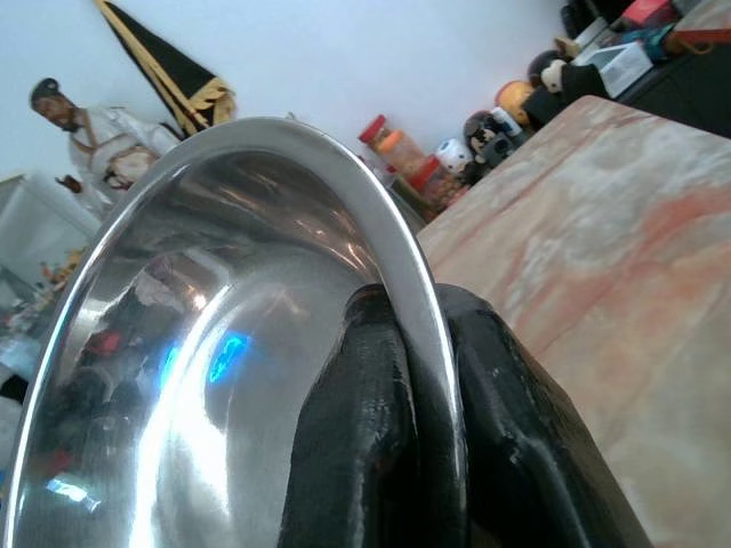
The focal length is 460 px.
Q1. Tell which is farther away: pixel (324, 309) or pixel (406, 316).
a: pixel (324, 309)
b: pixel (406, 316)
A1. a: pixel (324, 309)

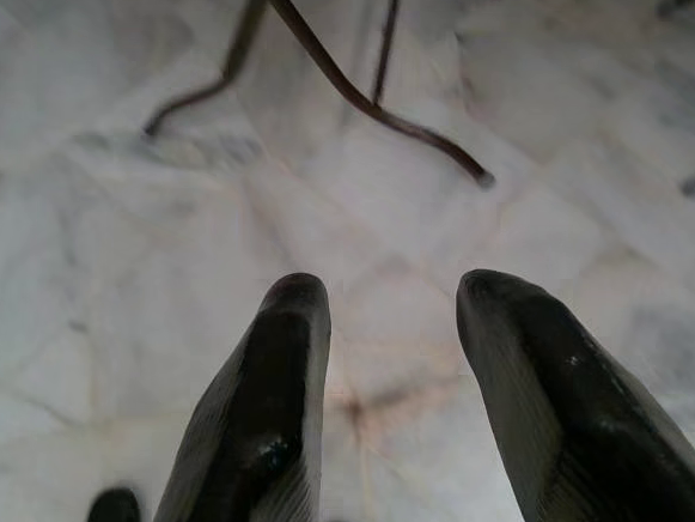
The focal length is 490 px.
Q2. Tell which is farther away: pixel (693, 108) or pixel (388, 380).
a: pixel (693, 108)
b: pixel (388, 380)
A2. a: pixel (693, 108)

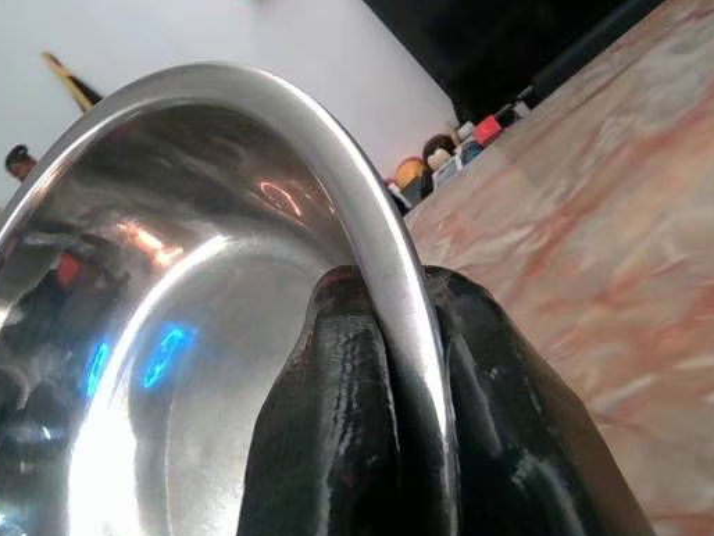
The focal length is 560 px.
Q3. Tell which is farther away: pixel (145, 420) or pixel (635, 290).
a: pixel (145, 420)
b: pixel (635, 290)
A3. b: pixel (635, 290)

